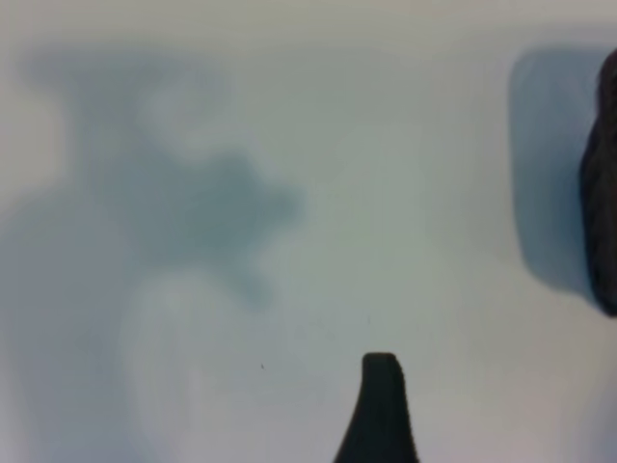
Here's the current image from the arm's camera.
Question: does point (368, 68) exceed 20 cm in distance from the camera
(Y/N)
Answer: Y

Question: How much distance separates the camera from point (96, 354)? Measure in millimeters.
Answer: 358 mm

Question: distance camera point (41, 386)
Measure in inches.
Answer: 13.7 in

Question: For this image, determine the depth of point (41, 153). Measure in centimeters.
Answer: 39.2 cm

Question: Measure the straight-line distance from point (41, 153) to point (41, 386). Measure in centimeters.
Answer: 17.4 cm

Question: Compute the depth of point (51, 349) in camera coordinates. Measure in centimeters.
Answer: 35.6 cm

